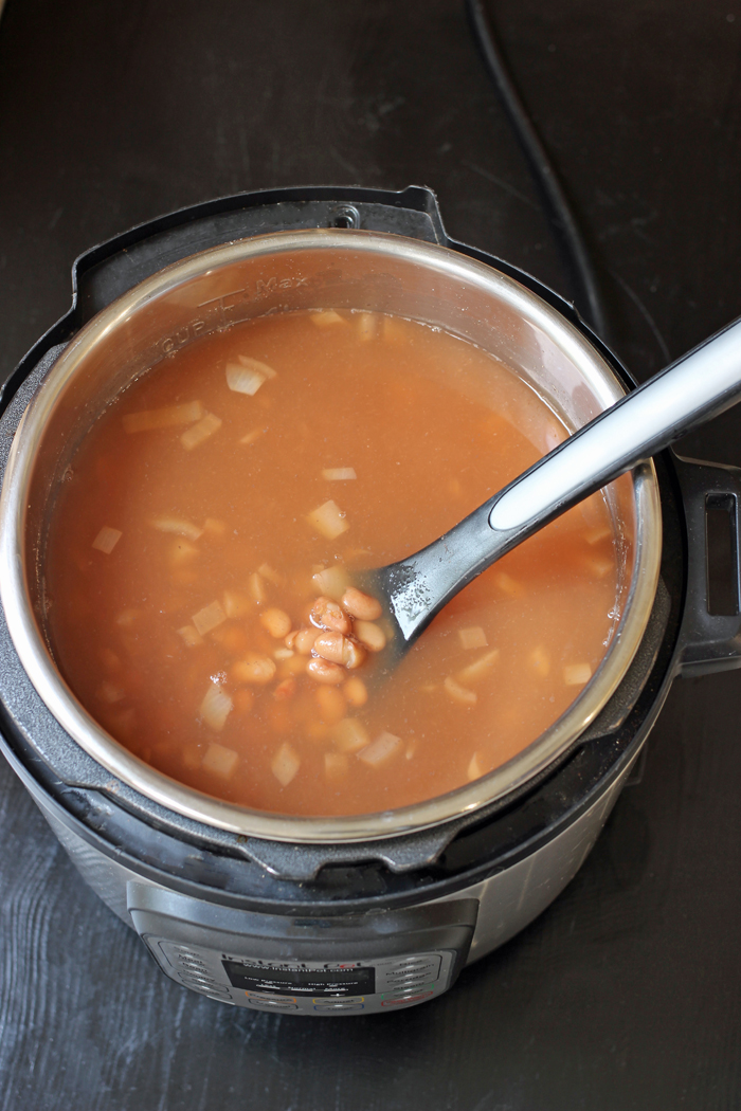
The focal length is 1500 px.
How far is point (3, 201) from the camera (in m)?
0.812
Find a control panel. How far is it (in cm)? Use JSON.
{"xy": [307, 952], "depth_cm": 55.0}
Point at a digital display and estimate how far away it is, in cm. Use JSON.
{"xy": [301, 980], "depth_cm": 57.0}
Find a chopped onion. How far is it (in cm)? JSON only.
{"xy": [162, 417], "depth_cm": 66.8}
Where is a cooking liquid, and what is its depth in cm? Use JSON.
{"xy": [265, 547], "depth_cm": 63.8}
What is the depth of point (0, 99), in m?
0.833
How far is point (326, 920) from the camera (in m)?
0.551
